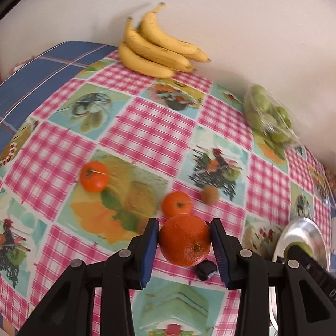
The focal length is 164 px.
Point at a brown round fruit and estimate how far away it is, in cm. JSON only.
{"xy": [210, 194], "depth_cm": 21.6}
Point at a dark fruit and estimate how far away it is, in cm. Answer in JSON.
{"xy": [204, 268], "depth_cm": 17.3}
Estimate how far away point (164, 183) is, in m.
0.222
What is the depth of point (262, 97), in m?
0.306
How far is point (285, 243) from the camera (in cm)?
25.1
